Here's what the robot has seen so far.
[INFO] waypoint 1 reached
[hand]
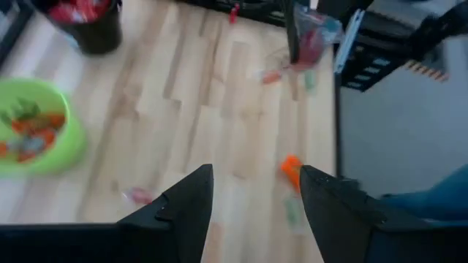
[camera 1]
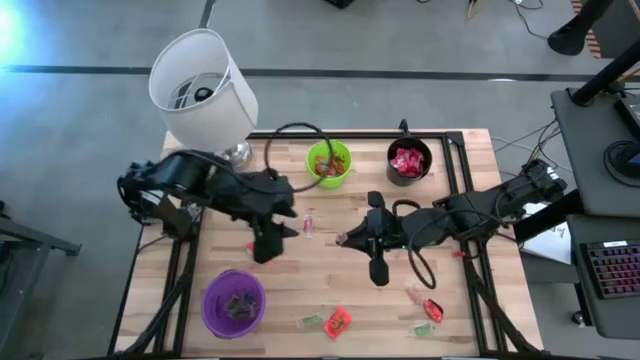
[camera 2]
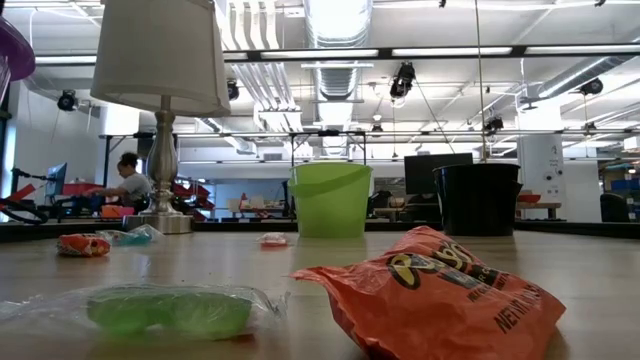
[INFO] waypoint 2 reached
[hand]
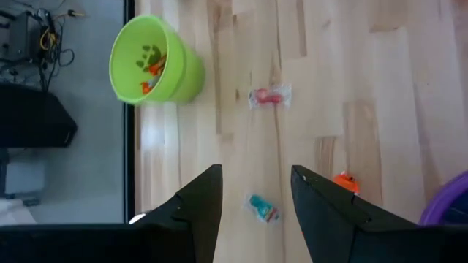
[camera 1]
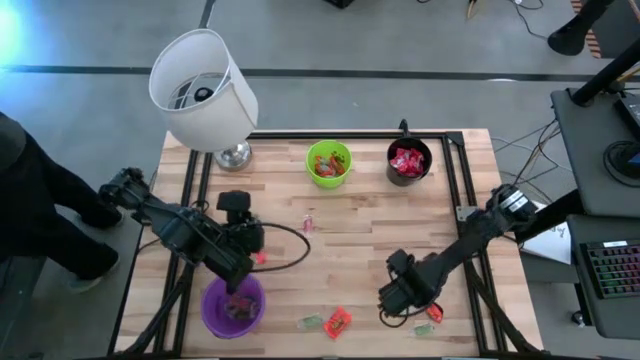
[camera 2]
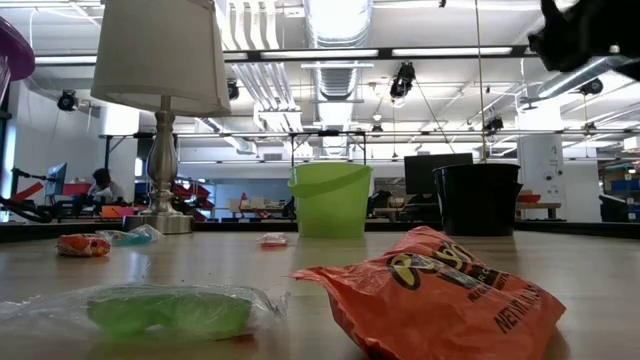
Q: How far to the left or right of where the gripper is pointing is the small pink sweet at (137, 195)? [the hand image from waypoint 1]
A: left 19.7 centimetres
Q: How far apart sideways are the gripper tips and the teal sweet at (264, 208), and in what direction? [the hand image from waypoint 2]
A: right 3.5 centimetres
